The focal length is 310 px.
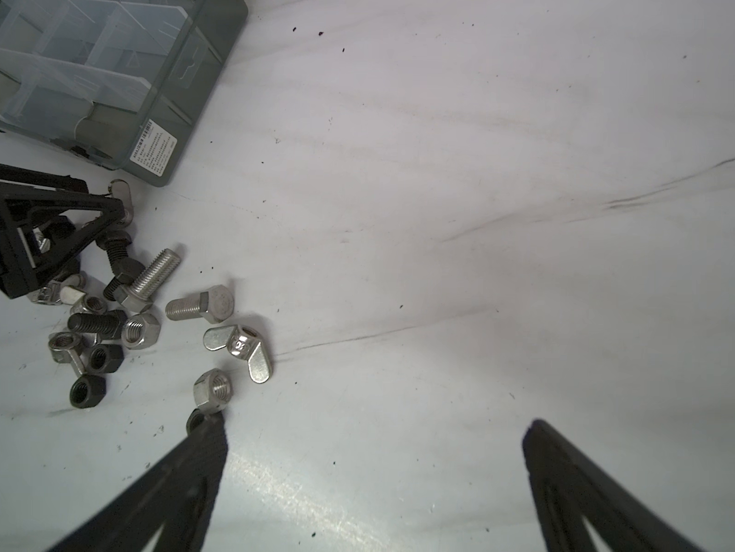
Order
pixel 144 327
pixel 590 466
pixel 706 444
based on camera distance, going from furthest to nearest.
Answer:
pixel 144 327 > pixel 706 444 > pixel 590 466

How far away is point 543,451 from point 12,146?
0.560 metres

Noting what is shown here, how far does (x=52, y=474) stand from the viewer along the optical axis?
9.93 inches

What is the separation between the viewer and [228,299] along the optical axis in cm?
23.6

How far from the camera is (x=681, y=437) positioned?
16.1 centimetres

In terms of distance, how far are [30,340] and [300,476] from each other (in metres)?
0.282

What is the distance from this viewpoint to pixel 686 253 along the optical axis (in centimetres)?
17.6

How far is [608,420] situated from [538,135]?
171 mm

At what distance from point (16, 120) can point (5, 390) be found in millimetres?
226

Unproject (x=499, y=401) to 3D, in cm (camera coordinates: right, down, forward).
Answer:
(7.8, 6.9, 18.5)

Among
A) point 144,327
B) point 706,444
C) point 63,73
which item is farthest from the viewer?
point 63,73

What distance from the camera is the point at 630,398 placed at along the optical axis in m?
0.170

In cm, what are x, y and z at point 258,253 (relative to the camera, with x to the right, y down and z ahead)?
(-8.6, -1.7, 24.6)

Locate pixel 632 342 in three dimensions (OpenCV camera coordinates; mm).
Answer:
(151, 35, 174)

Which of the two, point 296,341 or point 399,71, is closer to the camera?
point 296,341

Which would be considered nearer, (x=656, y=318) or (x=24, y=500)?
(x=656, y=318)

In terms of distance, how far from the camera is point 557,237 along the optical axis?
0.194m

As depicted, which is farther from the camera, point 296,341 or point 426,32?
point 426,32

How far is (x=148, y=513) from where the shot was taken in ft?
0.217

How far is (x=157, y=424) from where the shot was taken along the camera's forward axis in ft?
0.781

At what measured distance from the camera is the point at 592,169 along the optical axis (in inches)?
7.74

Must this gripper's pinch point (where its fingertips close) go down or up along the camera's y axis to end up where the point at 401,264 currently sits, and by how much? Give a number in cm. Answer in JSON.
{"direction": "up", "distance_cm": 5.4}

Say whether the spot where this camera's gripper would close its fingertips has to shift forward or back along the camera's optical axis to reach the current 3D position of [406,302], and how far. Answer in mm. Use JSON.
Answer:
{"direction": "forward", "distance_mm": 113}

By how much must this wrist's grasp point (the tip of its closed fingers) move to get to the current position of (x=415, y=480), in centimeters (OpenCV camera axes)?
(2.8, 6.7, 9.2)

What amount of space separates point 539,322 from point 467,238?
6.6 centimetres

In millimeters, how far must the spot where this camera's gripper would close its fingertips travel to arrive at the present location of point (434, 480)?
118

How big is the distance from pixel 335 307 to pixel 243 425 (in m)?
0.099
